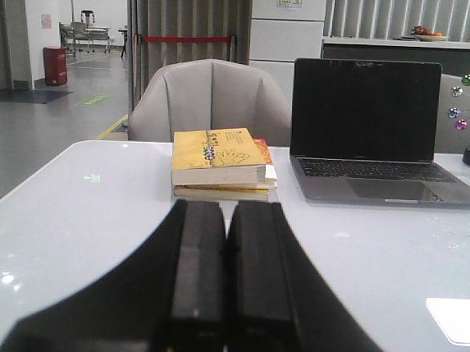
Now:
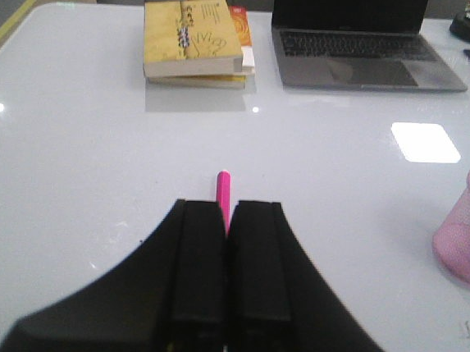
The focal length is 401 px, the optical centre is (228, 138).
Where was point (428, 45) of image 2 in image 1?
[445, 170]
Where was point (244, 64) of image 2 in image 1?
[267, 176]
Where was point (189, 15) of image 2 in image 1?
[214, 138]
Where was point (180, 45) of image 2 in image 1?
[206, 158]
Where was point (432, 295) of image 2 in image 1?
out of view
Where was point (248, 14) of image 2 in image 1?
[267, 147]
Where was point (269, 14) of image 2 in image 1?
[287, 148]
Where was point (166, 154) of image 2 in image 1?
hidden
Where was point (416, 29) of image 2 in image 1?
[429, 158]
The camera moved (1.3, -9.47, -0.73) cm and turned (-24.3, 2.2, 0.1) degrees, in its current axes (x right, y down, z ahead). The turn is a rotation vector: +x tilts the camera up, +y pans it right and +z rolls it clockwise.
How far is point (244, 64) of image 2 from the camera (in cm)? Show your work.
Match in image 1: (267, 176)
Lens distortion: small
Corrected for the turn = (267, 176) rotated by (24.3, -2.2, -0.1) degrees = (253, 1)
Shift in y = 1 - 64 = -63 px
Pixels from centre = 1 - 138 = -137 px
Depth = (focal length * move down - pixels from centre * move ahead) / shift = (401 * (-9.47) - (-137) * (-0.73)) / (-63) = (-3797.47 - 100.01) / (-63) = -3897.48 / (-63) = 61.9 cm
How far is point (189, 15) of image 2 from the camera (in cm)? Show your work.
Match in image 1: (214, 138)
Lens distortion: small
Corrected for the turn = (214, 138) rotated by (24.3, -2.2, -0.1) degrees = (196, -43)
Shift in y = -43 - 15 = -58 px
Pixels from centre = -43 - 138 = -181 px
Depth = (focal length * move down - pixels from centre * move ahead) / shift = (401 * (-9.47) - (-181) * (-0.73)) / (-58) = (-3797.47 - 132.13) / (-58) = -3929.6 / (-58) = 67.8 cm
